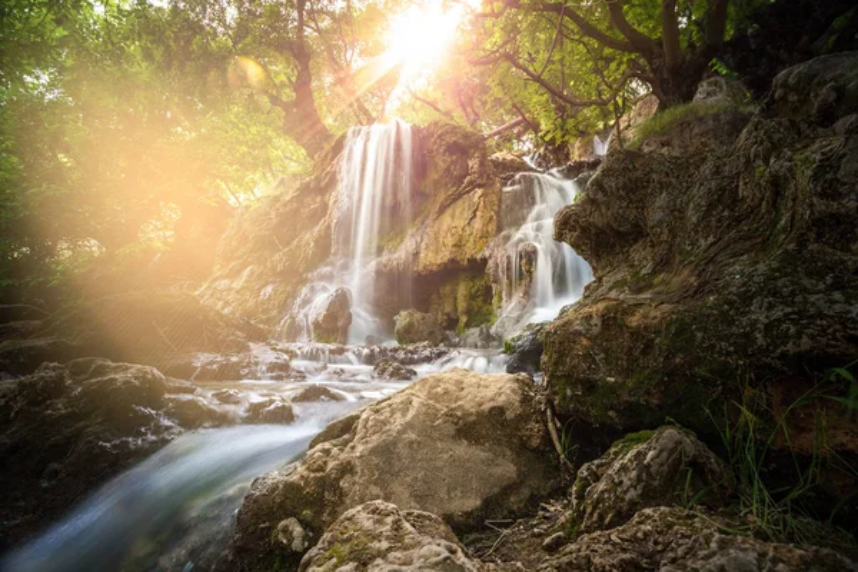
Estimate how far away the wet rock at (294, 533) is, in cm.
205.3
